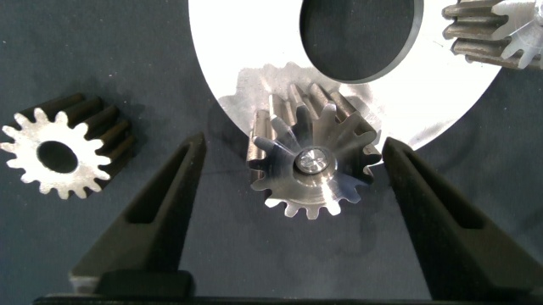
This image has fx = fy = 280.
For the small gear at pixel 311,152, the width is 5.0 cm.
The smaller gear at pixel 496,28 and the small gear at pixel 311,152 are 7.5 cm apart.
